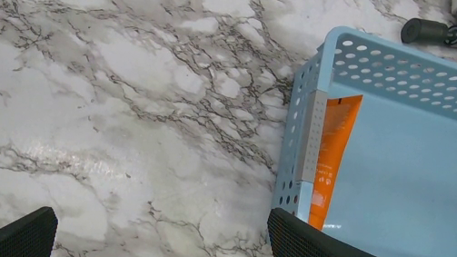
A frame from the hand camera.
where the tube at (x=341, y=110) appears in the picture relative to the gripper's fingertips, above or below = above
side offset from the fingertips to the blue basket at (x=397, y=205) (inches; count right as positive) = 10.0
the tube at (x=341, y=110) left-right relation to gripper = right
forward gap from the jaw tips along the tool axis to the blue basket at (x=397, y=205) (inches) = 5.6
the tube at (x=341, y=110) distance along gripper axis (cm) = 18.9
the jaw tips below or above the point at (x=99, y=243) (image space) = above
